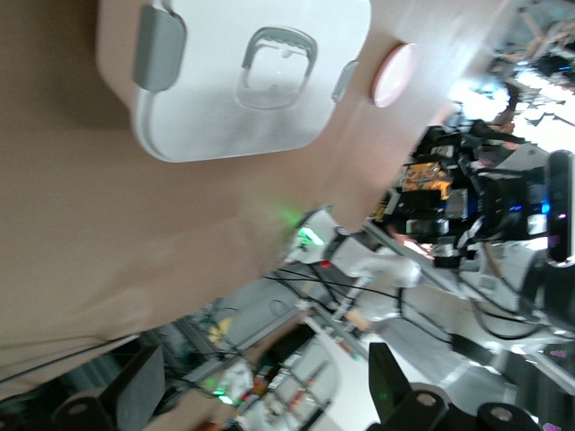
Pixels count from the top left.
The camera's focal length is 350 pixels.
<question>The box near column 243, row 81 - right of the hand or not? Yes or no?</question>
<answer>No</answer>
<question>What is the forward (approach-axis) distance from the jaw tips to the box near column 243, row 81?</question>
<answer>~222 mm</answer>
